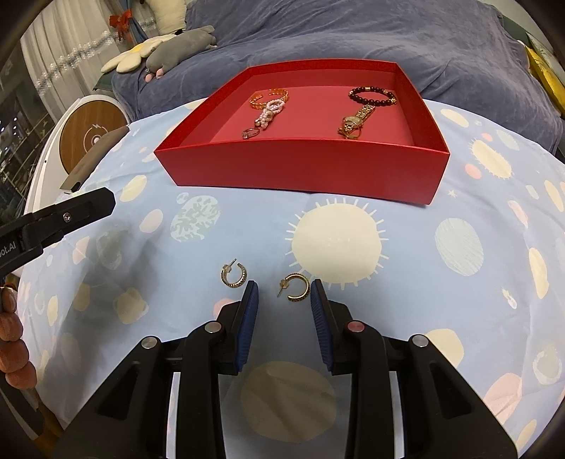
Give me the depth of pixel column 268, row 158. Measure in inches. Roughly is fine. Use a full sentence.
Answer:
In camera coordinates, pixel column 268, row 158 has a depth of 6 inches.
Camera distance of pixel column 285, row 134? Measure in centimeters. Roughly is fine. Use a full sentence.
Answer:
Pixel column 285, row 134 lies at roughly 22 centimeters from the camera.
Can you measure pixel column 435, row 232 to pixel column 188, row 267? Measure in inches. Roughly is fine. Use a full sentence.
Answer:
The Euclidean distance from pixel column 435, row 232 to pixel column 188, row 267 measures 7 inches.
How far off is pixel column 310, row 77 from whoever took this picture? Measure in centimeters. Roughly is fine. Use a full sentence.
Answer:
Pixel column 310, row 77 sits 28 centimeters from the camera.
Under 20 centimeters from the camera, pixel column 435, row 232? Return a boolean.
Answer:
True
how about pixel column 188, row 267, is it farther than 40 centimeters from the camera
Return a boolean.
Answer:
False
